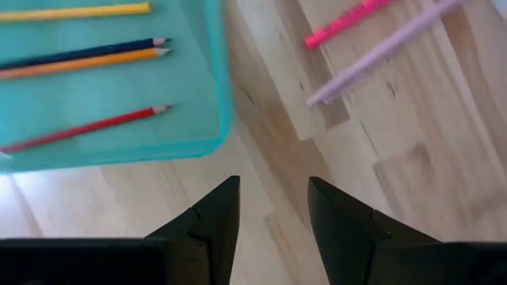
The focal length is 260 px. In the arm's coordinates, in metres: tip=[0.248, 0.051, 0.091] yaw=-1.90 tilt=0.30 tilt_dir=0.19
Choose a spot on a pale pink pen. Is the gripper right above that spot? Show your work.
Pale pink pen: pixel (328, 93)
Spot straight below the gripper: (287, 156)
Offset right in the picture ≈ 0.032 m
Offset up in the picture ≈ 0.051 m
Picture right, in the arm's axes = (cos(yaw), sin(yaw)) = (cos(-1.90), sin(-1.90)) = (-0.323, -0.946)
Picture up, in the arm's axes = (-sin(yaw), cos(yaw)) = (0.946, -0.323)
Move = offset right · picture right + offset up · picture up = 0.032 · (-0.323, -0.946) + 0.051 · (0.946, -0.323) = (0.038, -0.047) m
Target = tip + move = (0.248, 0.051) + (0.038, -0.047) = (0.286, 0.004) m
Distance to move = √(0.038² + (-0.047)²) = 0.060 m
Lined up (within 0.02 m)? 0.060 ≥ 0.02, so no
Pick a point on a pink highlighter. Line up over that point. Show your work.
Pink highlighter: pixel (344, 22)
Spot straight below the gripper: (287, 156)
Offset right in the picture ≈ 0.042 m
Offset up in the picture ≈ 0.105 m
Picture right, in the arm's axes = (cos(yaw), sin(yaw)) = (cos(-1.90), sin(-1.90)) = (-0.323, -0.946)
Picture up, in the arm's axes = (-sin(yaw), cos(yaw)) = (0.946, -0.323)
Move = offset right · picture right + offset up · picture up = 0.042 · (-0.323, -0.946) + 0.105 · (0.946, -0.323) = (0.086, -0.074) m
Target = tip + move = (0.248, 0.051) + (0.086, -0.074) = (0.334, -0.023) m
Distance to move = √(0.086² + (-0.074)²) = 0.113 m
Lined up already (within 0.02 m)? 0.113 ≥ 0.02, so no
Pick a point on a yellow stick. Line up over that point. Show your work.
Yellow stick: pixel (14, 17)
Spot straight below the gripper: (287, 156)
Offset right in the picture ≈ -0.244 m
Offset up in the picture ≈ 0.125 m
Picture right, in the arm's axes = (cos(yaw), sin(yaw)) = (cos(-1.90), sin(-1.90)) = (-0.323, -0.946)
Picture up, in the arm's axes = (-sin(yaw), cos(yaw)) = (0.946, -0.323)
Move = offset right · picture right + offset up · picture up = -0.244 · (-0.323, -0.946) + 0.125 · (0.946, -0.323) = (0.197, 0.190) m
Target = tip + move = (0.248, 0.051) + (0.197, 0.190) = (0.445, 0.241) m
Distance to move = √(0.197² + 0.190²) = 0.274 m
Lined up already (within 0.02 m)? 0.274 ≥ 0.02, so no
